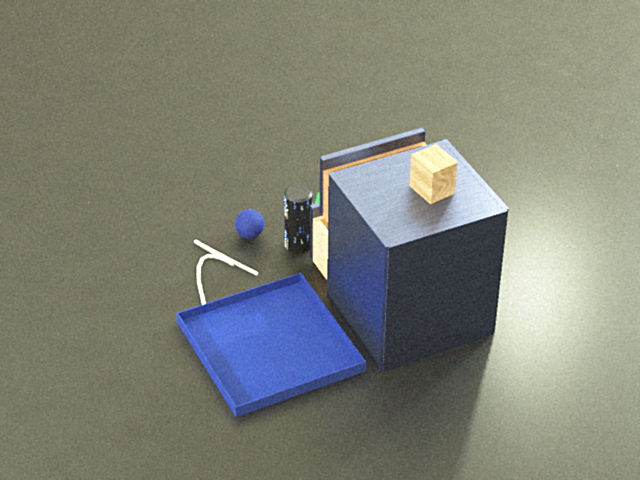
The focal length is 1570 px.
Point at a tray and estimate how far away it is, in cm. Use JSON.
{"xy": [270, 343], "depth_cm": 281.7}
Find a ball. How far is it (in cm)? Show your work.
Position in the image: (249, 223)
Opposite edges: (249, 209), (249, 238)
Span in the image = 238 − 209 = 29 px
True span ≈ 5.6 cm
Depth = focal length × true span ÷ span in the image = 1570 × 5.6 ÷ 29 = 303.2 cm
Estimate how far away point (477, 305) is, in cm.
277.2
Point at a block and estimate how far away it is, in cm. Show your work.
Position in the image: (433, 174)
Opposite edges: (431, 203), (435, 144)
Span in the image = √((435 − 431)² + (203 − 144)²) = 59 px
True span ≈ 10.2 cm
Depth = focal length × true span ÷ span in the image = 1570 × 10.2 ÷ 59 = 271.4 cm
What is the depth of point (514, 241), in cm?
304.0
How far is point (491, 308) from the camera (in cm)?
279.4
